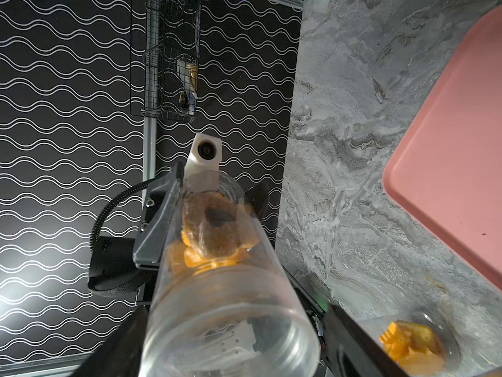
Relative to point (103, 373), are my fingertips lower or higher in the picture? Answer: Higher
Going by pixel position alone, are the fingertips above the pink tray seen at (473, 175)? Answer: No
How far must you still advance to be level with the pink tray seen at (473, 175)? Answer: 0.168 meters
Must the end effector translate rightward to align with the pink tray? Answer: Yes
